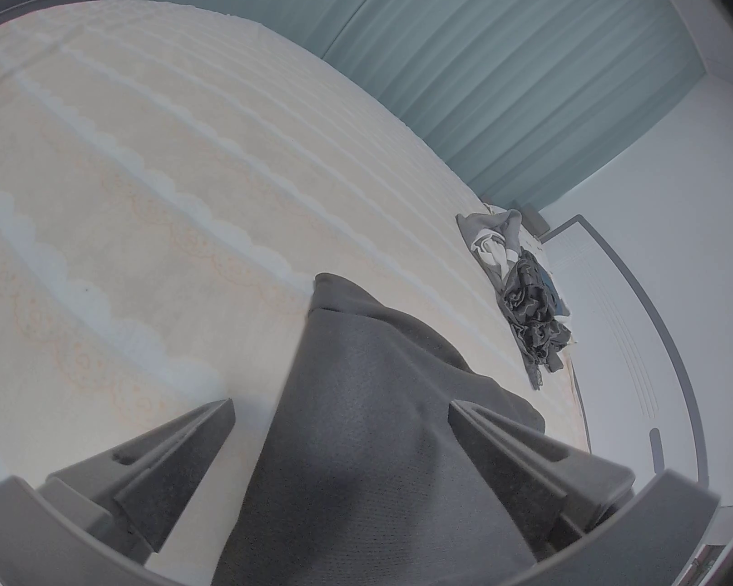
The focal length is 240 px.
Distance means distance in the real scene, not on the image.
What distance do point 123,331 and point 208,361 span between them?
3.7 cm

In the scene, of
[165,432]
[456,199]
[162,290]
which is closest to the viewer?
[165,432]

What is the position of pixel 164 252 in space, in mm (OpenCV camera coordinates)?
(-95, -20, 86)

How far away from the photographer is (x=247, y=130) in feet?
0.562

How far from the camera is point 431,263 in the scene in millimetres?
275

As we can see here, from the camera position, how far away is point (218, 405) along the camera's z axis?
0.072 meters

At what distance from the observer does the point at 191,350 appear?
0.079 meters

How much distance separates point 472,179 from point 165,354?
1.759 metres

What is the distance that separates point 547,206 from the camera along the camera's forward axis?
139.1cm

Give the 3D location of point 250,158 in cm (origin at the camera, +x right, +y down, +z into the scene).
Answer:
(-9.0, -10.8, 15.6)

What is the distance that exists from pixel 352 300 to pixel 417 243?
0.564 feet

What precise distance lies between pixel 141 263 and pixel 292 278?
0.080 meters

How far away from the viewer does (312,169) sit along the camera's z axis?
0.206 m

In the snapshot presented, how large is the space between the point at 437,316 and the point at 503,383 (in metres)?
0.149

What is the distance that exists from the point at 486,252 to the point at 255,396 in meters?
0.457

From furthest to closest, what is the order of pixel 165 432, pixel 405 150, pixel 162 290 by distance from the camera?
pixel 405 150
pixel 162 290
pixel 165 432

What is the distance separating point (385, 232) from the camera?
237 millimetres

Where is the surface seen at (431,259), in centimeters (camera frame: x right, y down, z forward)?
(7.9, -4.0, 28.2)

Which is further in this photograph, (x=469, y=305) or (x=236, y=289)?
(x=469, y=305)

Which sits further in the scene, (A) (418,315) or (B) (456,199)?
(B) (456,199)

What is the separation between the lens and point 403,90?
109.2cm

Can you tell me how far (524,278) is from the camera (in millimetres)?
399

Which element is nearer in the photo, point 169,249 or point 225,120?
point 169,249
